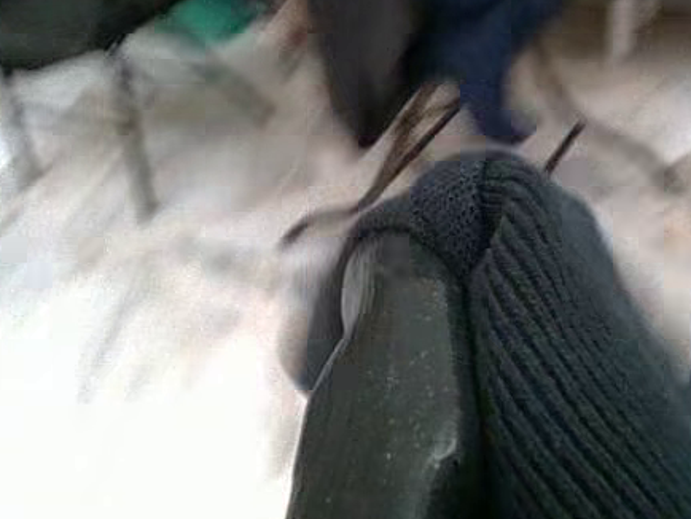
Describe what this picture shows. A close-up of dark ribbed knit fabric against a dark, scuffed gripper finger, with a blurry pale floor, thin dark legs and dark blue and green shapes behind.
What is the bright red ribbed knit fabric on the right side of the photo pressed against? The ribbed fabric is dark grey, not red; it's against a dark, flat-faced piece.
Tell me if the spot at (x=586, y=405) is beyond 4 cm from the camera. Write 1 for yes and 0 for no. 1
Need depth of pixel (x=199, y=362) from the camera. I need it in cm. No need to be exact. 112
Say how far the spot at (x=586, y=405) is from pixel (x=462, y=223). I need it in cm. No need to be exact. 3
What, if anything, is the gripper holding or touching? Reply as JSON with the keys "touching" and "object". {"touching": true, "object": "dark knit fabric"}
